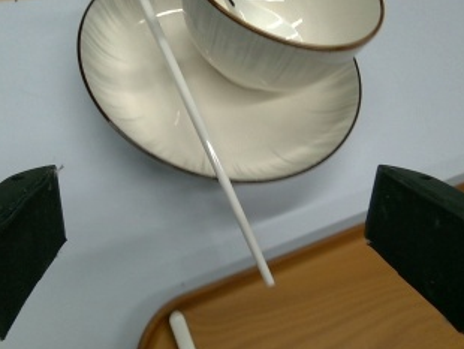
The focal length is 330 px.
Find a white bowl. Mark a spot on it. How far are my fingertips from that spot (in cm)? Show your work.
Where the fingertips would meet: pixel (220, 182), depth ≈ 11.2 cm
White bowl: pixel (279, 42), depth ≈ 15.4 cm
Ahead = object depth - fingertip depth = 15.4 - 11.2 = 4.2 cm
Right of the fingertips ≈ 3.2 cm
Down from the fingertips ≈ -6.6 cm
Distance = √(ahead² + right² + down²) = √(4.2² + 3.2² + (-6.6)²) = 8.5 cm
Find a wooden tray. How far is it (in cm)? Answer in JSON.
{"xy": [361, 312], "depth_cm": 17.8}
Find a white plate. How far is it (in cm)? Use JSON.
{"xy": [135, 93], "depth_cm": 20.6}
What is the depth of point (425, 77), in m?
0.270
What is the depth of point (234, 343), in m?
0.161
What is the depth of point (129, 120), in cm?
19.3
